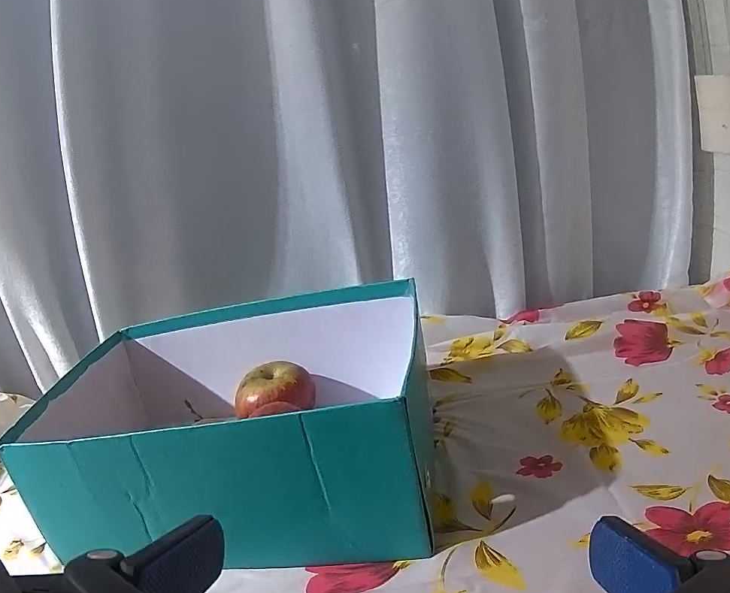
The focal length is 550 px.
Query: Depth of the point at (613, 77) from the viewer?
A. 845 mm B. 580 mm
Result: B.
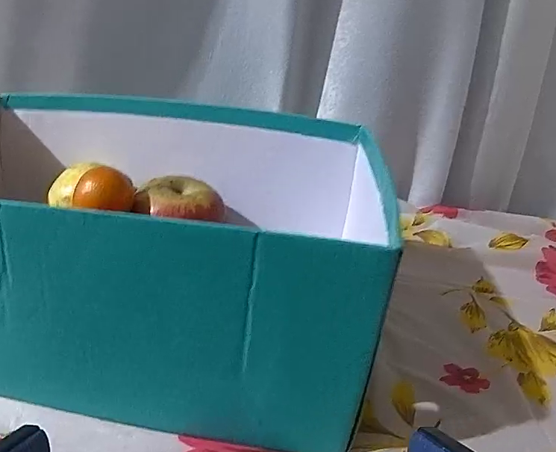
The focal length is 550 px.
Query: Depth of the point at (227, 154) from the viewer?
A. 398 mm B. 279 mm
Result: A.
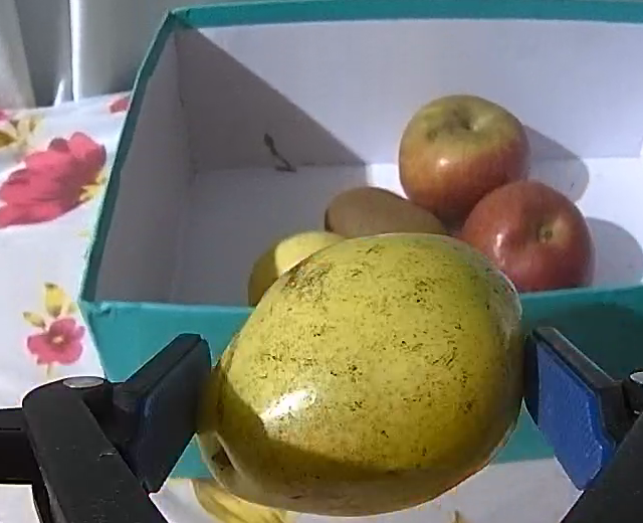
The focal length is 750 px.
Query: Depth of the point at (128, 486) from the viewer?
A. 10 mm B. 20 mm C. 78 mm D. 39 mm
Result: C.
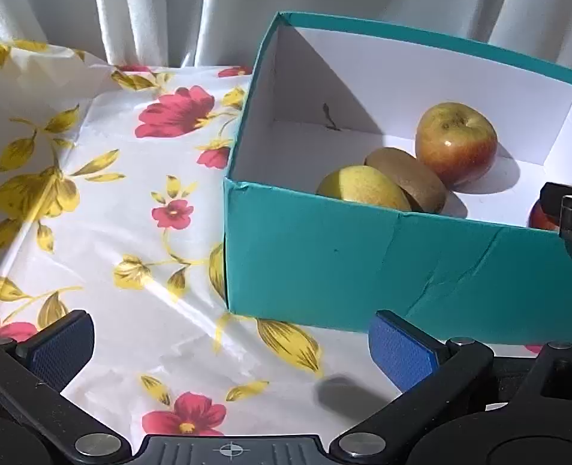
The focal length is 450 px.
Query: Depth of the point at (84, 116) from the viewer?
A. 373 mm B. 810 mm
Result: A.
